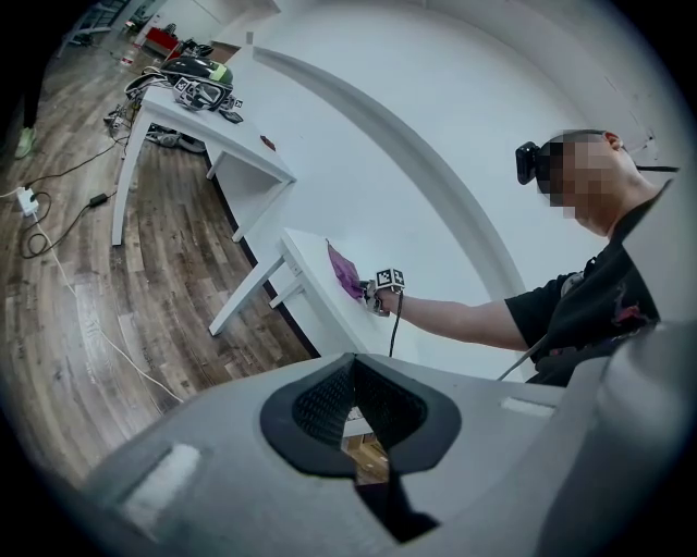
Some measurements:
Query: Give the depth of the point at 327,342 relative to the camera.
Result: 1121mm.
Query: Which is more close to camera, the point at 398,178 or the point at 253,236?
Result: The point at 398,178.
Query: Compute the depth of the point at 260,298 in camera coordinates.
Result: 1103mm.
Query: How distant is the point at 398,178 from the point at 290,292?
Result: 990mm.
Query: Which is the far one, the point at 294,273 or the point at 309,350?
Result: The point at 309,350.
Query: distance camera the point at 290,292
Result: 1067mm.
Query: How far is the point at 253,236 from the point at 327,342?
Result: 984mm.
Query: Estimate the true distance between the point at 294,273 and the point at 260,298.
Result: 803mm.
